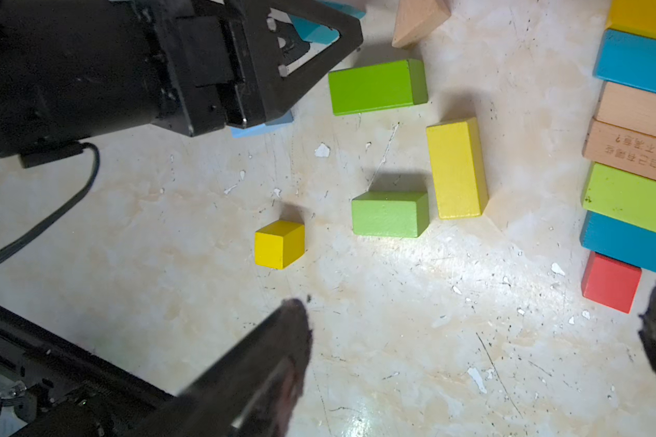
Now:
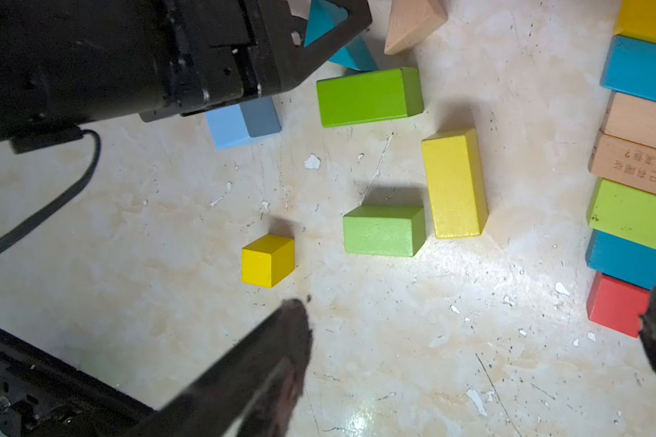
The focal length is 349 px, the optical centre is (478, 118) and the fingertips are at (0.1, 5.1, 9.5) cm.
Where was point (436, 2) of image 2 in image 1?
out of view
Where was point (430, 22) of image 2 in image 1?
[434, 17]
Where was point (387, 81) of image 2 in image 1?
[394, 72]
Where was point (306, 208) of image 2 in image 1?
[316, 194]
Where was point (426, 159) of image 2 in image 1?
[430, 145]
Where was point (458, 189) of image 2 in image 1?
[460, 172]
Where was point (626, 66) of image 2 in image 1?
[616, 57]
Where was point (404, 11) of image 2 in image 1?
[410, 7]
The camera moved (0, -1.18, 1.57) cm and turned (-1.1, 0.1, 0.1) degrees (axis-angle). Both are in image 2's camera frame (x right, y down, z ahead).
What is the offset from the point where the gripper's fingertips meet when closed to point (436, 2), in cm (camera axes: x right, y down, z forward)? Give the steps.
In image 1: out of view, so can't triangulate
Depth by eye ≈ 22.7 cm
Right of the camera ≈ -2.7 cm
Down from the camera ≈ -7.0 cm
From the fingertips = (right, down, depth) − fingertips = (-2.7, -7.0, 22.7) − (0.1, 5.1, 9.5) = (-2.8, -12.1, 13.2) cm
Between the fingers? no
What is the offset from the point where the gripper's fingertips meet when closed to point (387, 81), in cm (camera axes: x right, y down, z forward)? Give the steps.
In image 1: (394, 72)
Lens distortion: small, but non-square pixels can throw off triangulation
Depth by eye ≈ 21.7 cm
Right of the camera ≈ -5.6 cm
Down from the camera ≈ -2.1 cm
From the fingertips = (right, down, depth) − fingertips = (-5.6, -2.1, 21.7) − (0.1, 5.1, 9.5) = (-5.7, -7.2, 12.2) cm
Between the fingers? no
